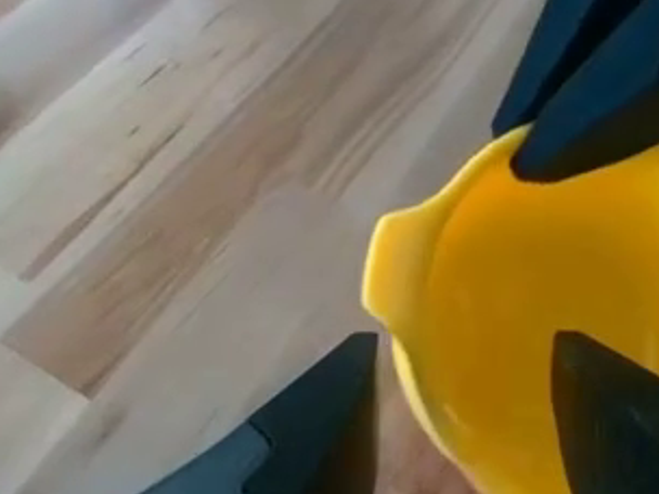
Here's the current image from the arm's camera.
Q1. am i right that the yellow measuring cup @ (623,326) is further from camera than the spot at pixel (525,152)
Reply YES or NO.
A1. YES

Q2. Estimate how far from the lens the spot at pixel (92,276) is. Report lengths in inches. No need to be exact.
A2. Looks like 11 inches.

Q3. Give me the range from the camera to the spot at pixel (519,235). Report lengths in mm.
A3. That's 135 millimeters.

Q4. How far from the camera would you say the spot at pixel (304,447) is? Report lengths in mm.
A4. Somewhere near 69 millimeters.

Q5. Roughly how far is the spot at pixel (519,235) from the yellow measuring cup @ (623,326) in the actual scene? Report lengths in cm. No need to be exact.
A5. It comes to 3 centimeters.

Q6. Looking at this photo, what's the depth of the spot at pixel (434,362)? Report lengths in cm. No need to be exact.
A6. That's 12 centimeters.

